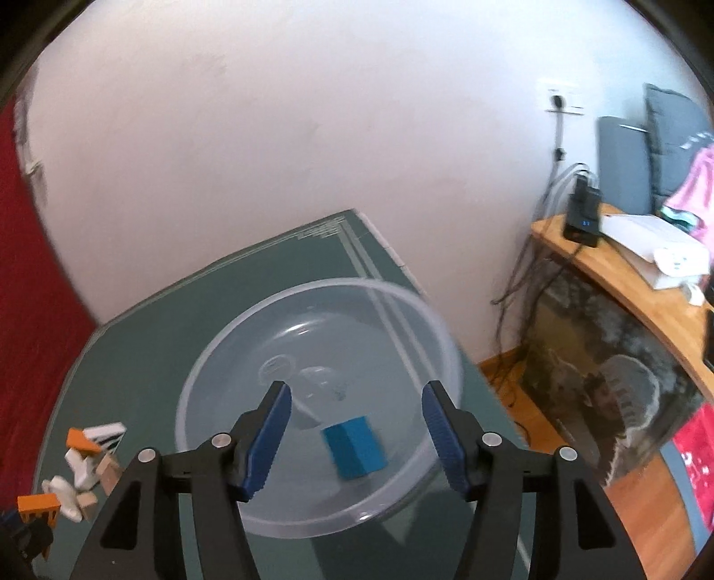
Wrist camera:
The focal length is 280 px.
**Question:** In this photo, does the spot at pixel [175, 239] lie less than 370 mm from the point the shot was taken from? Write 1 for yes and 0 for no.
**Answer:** 0

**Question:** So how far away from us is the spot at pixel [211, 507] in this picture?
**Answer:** 46 mm.

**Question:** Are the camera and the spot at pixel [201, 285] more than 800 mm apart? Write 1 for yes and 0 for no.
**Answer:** 0

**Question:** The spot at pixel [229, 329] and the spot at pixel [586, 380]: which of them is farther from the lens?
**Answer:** The spot at pixel [586, 380].

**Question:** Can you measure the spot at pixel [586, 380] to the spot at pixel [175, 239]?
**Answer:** 1003 mm.

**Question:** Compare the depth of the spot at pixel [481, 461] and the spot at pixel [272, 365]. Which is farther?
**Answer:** The spot at pixel [272, 365].

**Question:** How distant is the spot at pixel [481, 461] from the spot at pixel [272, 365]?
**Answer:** 207 mm.

